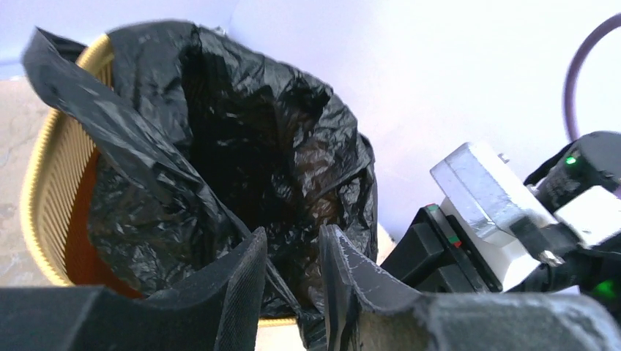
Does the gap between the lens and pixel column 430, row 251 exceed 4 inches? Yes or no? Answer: Yes
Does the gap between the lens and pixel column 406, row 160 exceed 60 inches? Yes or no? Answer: No
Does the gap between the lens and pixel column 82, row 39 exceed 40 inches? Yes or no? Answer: No
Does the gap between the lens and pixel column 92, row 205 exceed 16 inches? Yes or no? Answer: No
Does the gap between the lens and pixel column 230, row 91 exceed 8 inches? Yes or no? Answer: Yes
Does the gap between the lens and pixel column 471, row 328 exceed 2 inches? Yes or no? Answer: No
